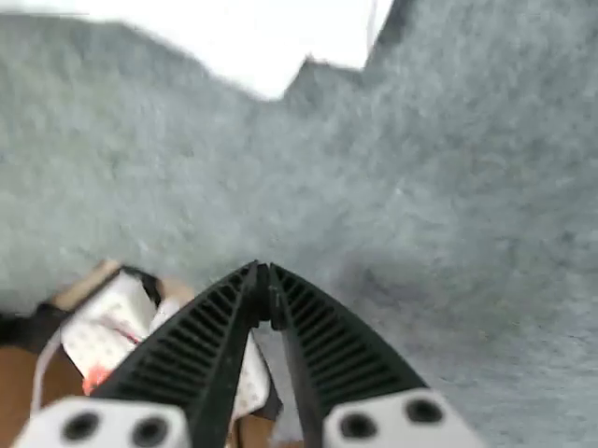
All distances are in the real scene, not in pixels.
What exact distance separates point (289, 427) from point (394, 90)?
20.2 cm

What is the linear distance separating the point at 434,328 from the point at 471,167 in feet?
0.28

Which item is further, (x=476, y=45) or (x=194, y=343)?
(x=476, y=45)

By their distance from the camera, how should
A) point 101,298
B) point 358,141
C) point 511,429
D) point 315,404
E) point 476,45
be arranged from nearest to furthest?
1. point 315,404
2. point 476,45
3. point 358,141
4. point 101,298
5. point 511,429

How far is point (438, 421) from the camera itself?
75mm

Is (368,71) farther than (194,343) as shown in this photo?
Yes

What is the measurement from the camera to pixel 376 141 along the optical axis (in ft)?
0.52

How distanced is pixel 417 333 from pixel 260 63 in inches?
5.66

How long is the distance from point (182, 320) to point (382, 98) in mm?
99

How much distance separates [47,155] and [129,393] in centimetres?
13.4

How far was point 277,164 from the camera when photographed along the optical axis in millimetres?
167

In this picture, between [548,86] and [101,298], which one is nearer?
[548,86]

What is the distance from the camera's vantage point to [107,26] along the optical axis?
0.15 meters

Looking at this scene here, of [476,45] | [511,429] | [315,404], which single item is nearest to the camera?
[315,404]

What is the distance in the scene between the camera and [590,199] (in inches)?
6.29

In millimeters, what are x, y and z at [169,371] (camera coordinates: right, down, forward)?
(-26, 32, 88)

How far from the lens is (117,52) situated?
152 mm

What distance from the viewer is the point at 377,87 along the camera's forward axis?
0.482 ft

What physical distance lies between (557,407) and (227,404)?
206 mm

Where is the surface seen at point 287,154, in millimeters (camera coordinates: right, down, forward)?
(-3, -25, 165)

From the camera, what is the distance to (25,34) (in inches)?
6.01

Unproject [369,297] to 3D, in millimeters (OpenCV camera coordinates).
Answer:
(35, 37, 198)

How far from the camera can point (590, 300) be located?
184 mm
